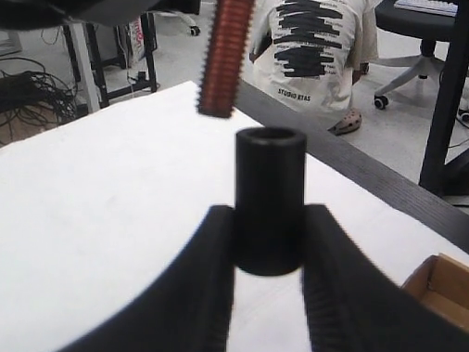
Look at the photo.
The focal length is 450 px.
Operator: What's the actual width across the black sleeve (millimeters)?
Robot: 17 millimetres
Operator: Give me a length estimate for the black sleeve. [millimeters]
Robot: 36 millimetres
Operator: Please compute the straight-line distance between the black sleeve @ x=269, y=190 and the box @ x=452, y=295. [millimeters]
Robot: 378 millimetres
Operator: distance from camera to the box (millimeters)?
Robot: 414 millimetres
